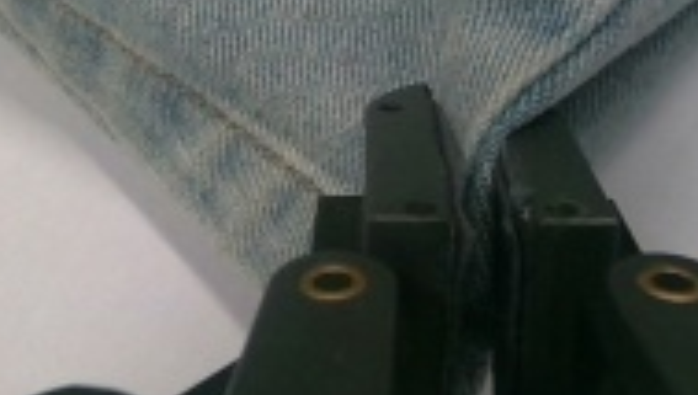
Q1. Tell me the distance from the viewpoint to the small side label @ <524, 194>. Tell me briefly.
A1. I can't tell, because I don't see any small side label.

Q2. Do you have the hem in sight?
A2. Yes.

